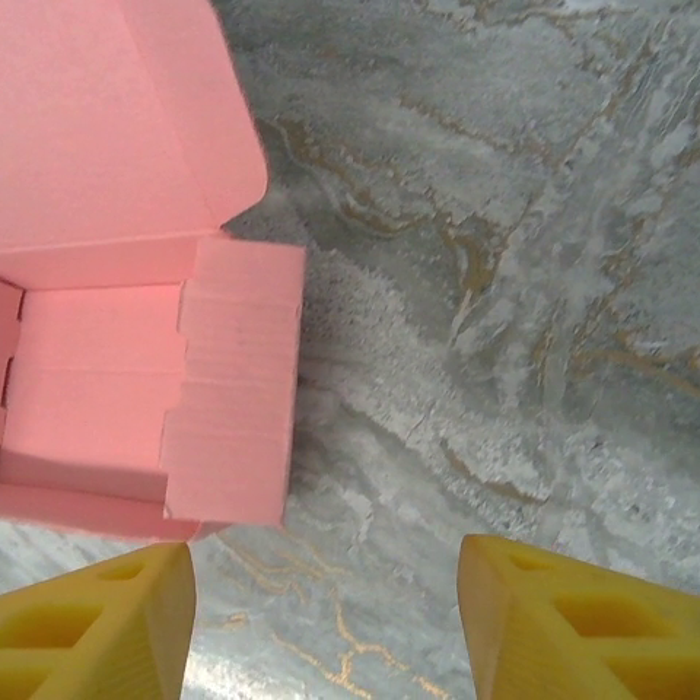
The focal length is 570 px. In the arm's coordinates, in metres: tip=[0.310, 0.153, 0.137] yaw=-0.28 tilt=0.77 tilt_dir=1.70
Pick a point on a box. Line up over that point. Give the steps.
Box: at (99, 379)
Where the gripper would land: (449, 528)
Gap right in the picture ≈ -0.159 m
Gap up in the picture ≈ 0.067 m
Picture right, in the arm's axes = (cos(yaw), sin(yaw)) = (cos(-0.28), sin(-0.28)) = (0.961, -0.276)
Picture up, in the arm's axes = (-sin(yaw), cos(yaw)) = (0.276, 0.961)
Move = gap right × picture right + gap up × picture up = -0.159 × (0.961, -0.276) + 0.067 × (0.276, 0.961) = (-0.134, 0.108) m
Goal = tip + move = (0.310, 0.153) + (-0.134, 0.108) = (0.176, 0.261) m
Length of the move = √((-0.134)² + 0.108²) = 0.172 m
Lined up to begin with (within 0.02 m)? 0.172 ≥ 0.02, so no
